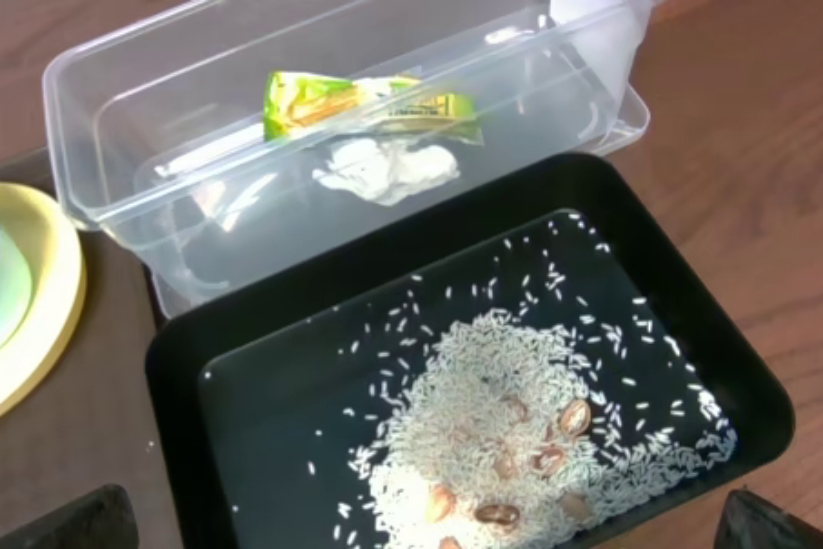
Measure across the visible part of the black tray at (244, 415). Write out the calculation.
True size ≈ 27.2 cm
Opposite edges: (180, 524), (710, 295)
Apparent size = √((710 − 180)² + (524 − 295)²) = 577 px
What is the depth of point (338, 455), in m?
0.303
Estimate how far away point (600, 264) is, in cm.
33.0
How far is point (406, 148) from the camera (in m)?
0.336
